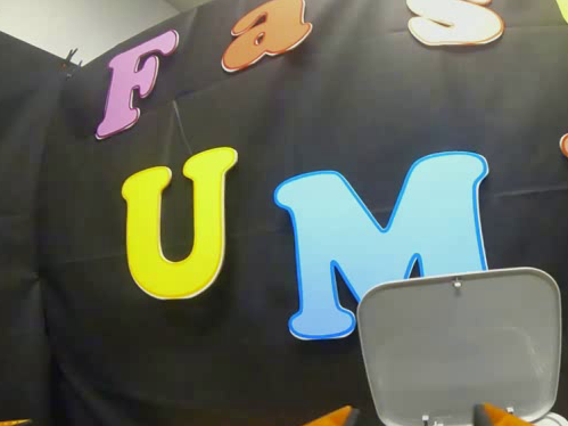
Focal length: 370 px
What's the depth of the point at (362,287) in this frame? 513 millimeters.
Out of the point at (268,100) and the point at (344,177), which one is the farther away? The point at (268,100).
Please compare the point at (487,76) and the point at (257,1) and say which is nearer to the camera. The point at (487,76).
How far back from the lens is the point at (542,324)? 236 millimeters.
